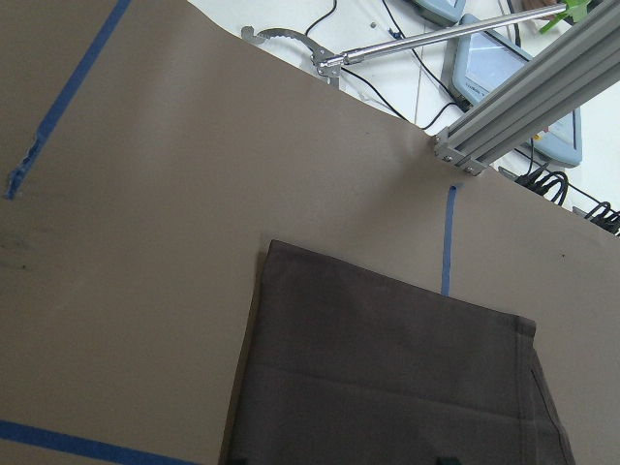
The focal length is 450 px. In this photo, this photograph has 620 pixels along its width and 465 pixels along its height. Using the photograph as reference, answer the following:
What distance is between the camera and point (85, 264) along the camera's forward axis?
33.5cm

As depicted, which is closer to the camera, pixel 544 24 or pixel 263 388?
pixel 263 388

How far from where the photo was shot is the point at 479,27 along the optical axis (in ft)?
2.577

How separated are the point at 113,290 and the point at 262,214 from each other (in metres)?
0.142

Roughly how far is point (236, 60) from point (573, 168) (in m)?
0.703

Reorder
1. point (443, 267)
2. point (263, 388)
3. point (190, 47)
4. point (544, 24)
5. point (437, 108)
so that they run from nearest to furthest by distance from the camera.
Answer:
point (263, 388) < point (190, 47) < point (443, 267) < point (437, 108) < point (544, 24)

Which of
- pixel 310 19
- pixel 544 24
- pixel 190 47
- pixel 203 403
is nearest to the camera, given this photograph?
pixel 203 403

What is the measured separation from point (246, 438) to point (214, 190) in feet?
0.678

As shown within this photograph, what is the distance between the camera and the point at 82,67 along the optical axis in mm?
390

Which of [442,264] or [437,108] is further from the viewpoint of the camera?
[437,108]

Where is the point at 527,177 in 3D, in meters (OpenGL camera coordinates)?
(0.321, 0.085, -0.666)

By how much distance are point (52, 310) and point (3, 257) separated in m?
0.051

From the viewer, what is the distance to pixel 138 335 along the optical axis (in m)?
0.332

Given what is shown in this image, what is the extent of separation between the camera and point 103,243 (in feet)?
1.134

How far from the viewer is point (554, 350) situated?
51.4 cm

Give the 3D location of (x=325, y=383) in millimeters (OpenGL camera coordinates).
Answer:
(13, -125, -381)

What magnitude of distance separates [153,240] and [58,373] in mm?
116

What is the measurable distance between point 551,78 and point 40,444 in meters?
0.503

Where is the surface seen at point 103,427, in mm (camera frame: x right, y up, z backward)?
(-139, -130, -302)

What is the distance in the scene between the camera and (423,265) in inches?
18.72

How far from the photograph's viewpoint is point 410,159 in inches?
20.67

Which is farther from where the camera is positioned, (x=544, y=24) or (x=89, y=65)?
(x=544, y=24)

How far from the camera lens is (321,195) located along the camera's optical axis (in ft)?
1.481
